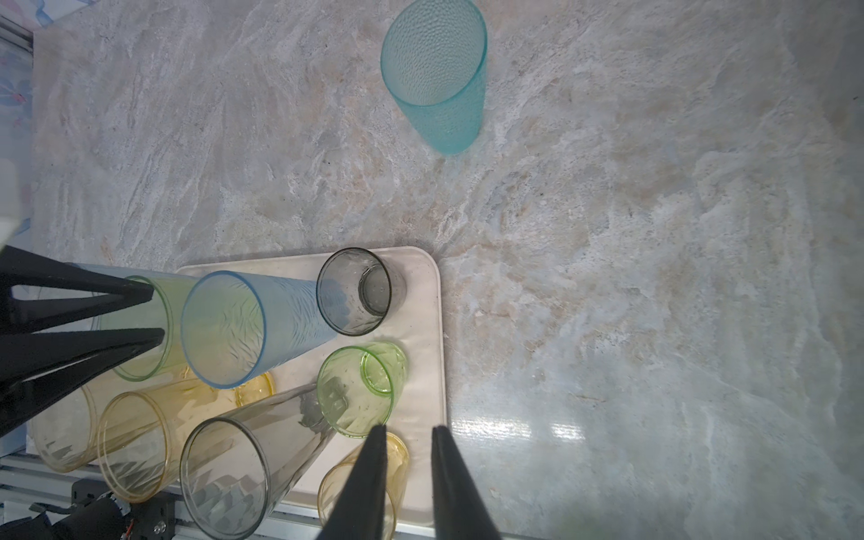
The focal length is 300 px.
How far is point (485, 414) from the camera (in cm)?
31.2
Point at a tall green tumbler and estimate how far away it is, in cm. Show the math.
Location: (433, 51)
Opposite edges: (382, 77), (485, 77)
Span in the image = 485 - 382 = 103 px
Real span ≈ 7.8 cm
Distance from the camera = focal length × real span / span in the image = 300 × 7.8 / 103 = 22.7 cm
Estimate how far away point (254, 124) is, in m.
0.408
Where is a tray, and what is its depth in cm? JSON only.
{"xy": [412, 329], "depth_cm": 33.4}
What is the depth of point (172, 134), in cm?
44.8
